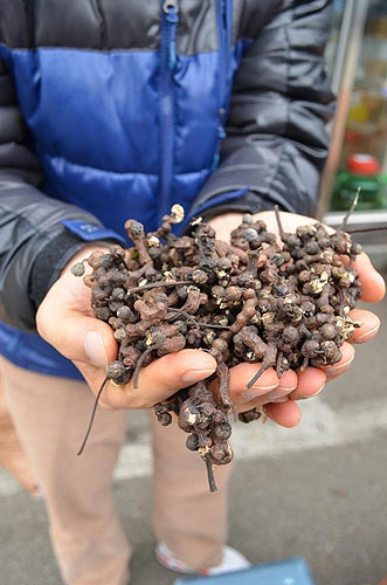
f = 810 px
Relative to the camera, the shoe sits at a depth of forty-seven inches.
